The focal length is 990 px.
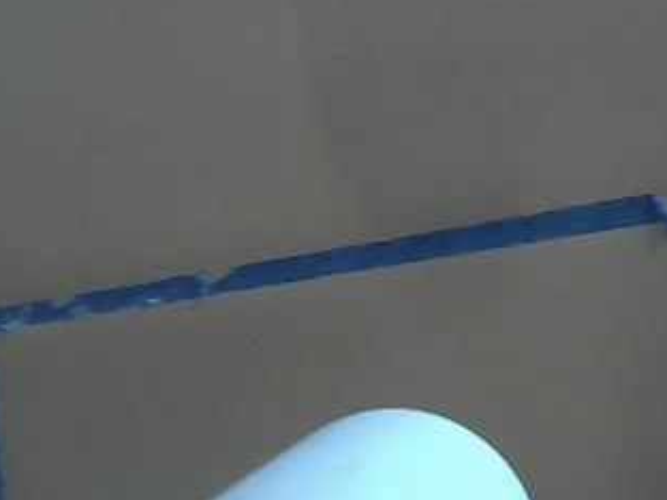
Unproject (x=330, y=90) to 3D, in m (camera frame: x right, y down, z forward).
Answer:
(-0.001, -0.060, 0.370)

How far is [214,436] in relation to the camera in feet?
1.330

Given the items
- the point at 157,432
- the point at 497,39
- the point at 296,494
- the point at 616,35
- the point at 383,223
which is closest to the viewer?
the point at 296,494

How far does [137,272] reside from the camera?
0.418 m

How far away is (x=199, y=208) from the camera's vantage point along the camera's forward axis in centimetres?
40.1

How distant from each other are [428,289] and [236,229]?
0.084 meters

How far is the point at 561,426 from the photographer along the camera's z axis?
0.336m

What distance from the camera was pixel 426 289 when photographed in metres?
0.356

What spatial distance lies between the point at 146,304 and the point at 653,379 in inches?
8.07

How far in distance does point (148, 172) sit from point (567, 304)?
181 mm

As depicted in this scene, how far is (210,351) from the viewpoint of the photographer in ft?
1.323

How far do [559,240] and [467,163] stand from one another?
0.043 m

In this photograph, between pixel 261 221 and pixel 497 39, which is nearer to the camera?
pixel 497 39

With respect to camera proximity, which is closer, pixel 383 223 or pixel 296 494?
pixel 296 494

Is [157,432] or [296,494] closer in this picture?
[296,494]

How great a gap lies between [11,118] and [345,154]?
0.163 meters

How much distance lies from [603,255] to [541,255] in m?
0.022

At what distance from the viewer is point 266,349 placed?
39.1 cm

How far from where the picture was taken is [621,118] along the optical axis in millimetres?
317

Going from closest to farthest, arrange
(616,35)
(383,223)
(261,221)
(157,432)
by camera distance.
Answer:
1. (616,35)
2. (383,223)
3. (261,221)
4. (157,432)

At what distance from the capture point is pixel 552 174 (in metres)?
0.330

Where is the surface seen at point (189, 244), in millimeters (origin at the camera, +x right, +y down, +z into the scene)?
(-56, -3, 405)

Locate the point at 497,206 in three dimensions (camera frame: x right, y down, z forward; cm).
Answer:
(5.7, -1.5, 34.1)
